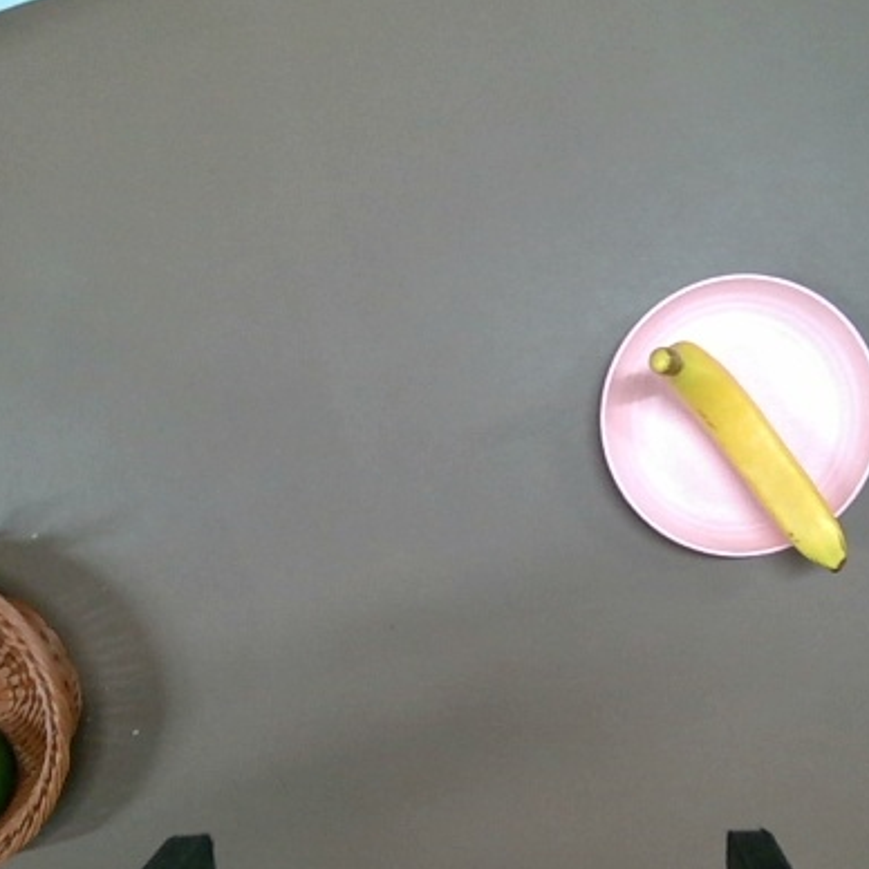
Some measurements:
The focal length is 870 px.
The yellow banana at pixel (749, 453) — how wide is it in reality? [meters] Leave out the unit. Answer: 0.038
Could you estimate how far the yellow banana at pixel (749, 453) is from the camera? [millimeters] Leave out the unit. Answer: 582
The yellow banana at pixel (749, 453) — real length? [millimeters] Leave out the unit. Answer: 189
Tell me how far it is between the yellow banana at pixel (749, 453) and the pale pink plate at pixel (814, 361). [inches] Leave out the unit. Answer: 3.6
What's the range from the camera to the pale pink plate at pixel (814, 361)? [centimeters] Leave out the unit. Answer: 61.3
